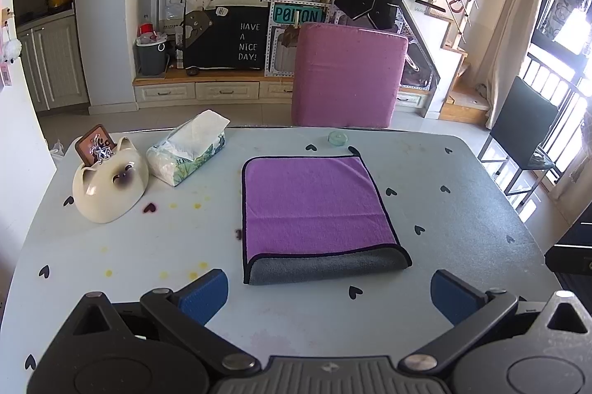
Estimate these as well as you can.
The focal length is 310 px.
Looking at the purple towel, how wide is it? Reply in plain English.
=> From the image, the width of the purple towel is estimated at 29.5 centimetres.
